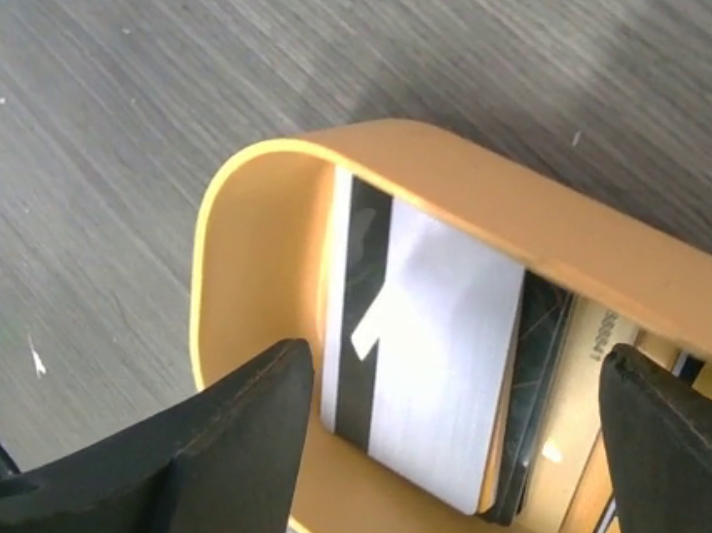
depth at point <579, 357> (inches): 6.1
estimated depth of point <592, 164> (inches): 5.8
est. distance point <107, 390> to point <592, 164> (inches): 9.9
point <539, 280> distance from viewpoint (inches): 5.9
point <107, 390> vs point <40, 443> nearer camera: point <107, 390>
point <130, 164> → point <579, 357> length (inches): 6.9
